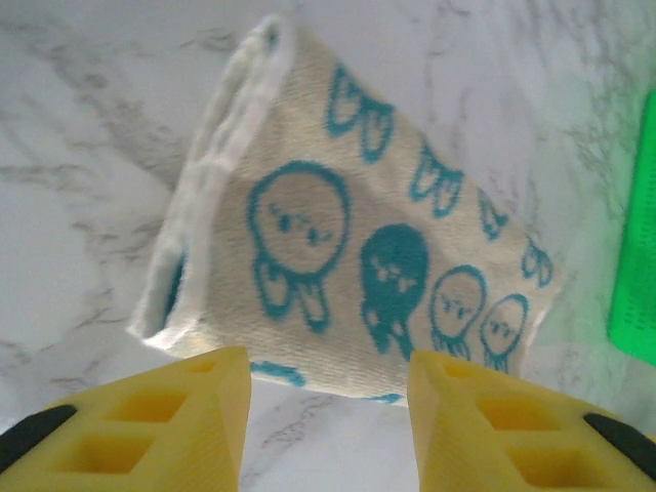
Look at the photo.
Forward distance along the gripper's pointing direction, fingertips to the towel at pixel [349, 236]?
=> 8.2 cm more.
